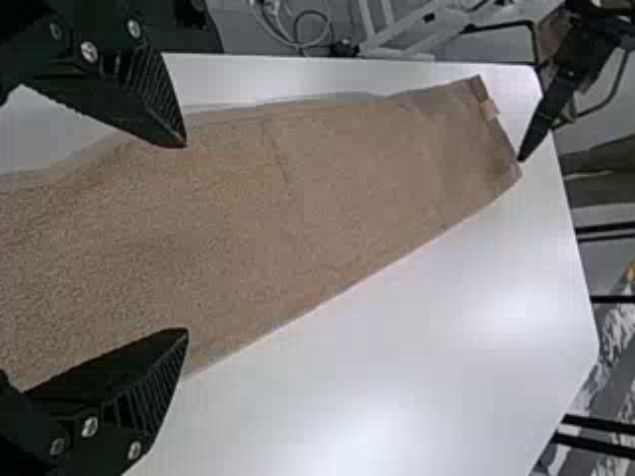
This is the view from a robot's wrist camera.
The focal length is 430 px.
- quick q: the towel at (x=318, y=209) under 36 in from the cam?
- yes
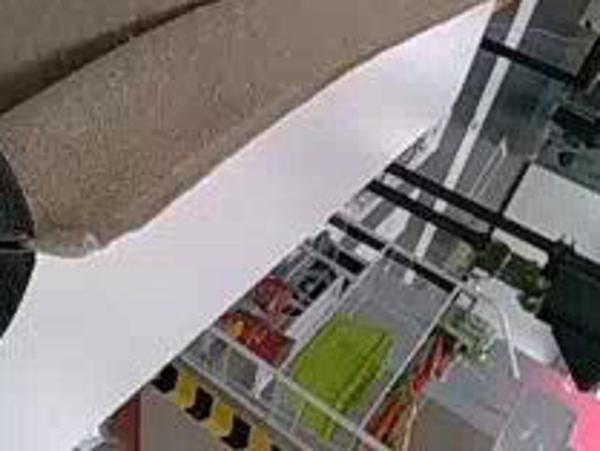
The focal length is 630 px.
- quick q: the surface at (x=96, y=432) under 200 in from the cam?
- yes
